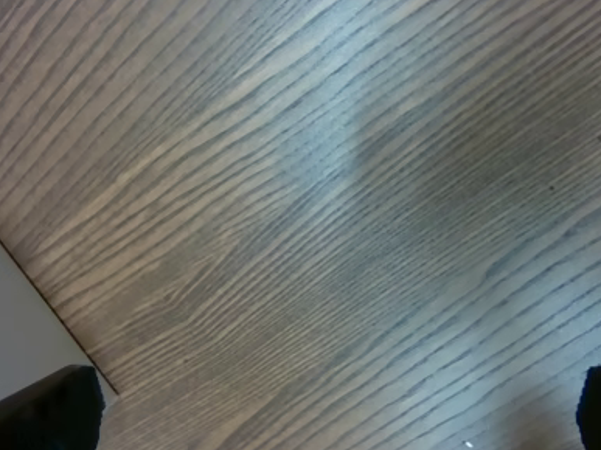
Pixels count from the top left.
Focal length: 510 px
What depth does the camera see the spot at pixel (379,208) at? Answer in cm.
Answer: 27.7
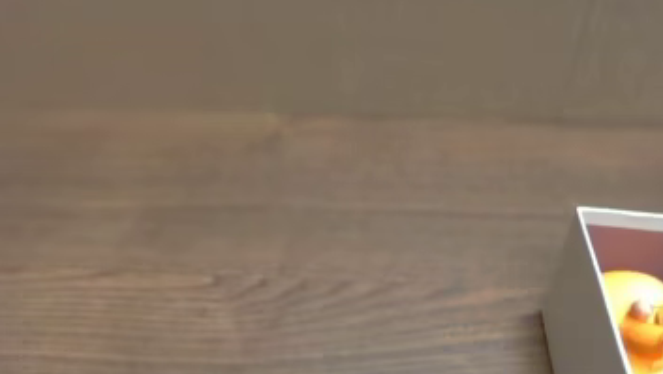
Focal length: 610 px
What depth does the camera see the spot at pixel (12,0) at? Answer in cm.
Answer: 59.4
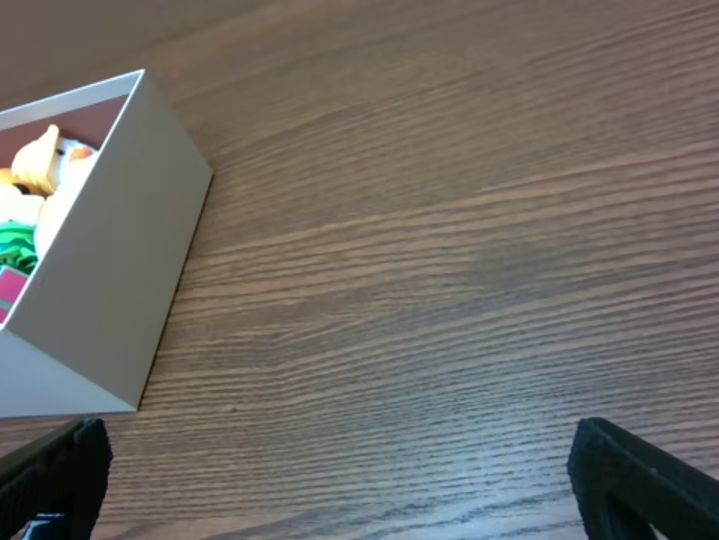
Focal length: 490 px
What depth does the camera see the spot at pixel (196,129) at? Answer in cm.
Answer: 42.1
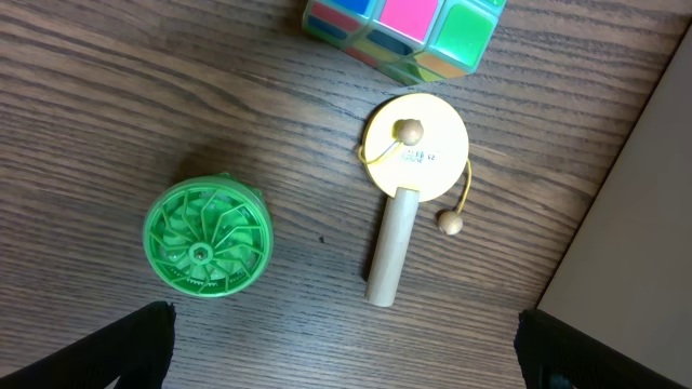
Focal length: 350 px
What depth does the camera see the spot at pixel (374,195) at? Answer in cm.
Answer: 17.4
